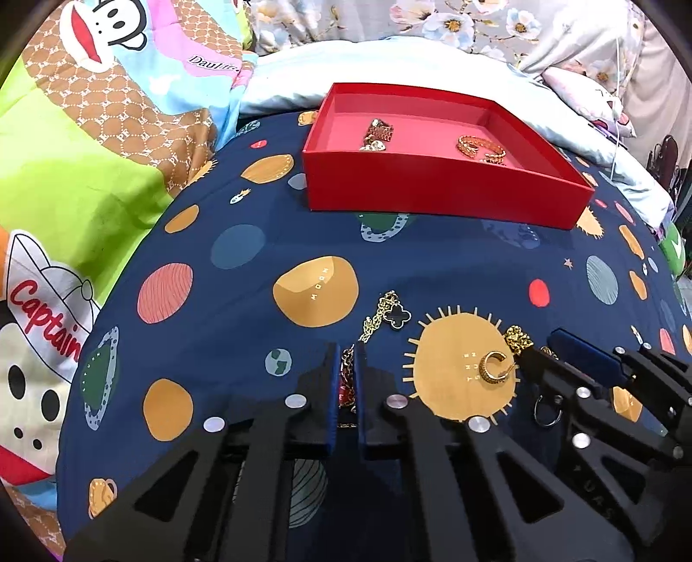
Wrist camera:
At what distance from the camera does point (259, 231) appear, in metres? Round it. 0.18 metres
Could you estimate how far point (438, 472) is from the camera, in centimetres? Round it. 5 centimetres
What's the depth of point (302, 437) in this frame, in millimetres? 66 millimetres
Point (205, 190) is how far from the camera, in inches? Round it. 9 inches
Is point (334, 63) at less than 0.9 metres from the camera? yes
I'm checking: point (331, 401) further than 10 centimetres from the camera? no
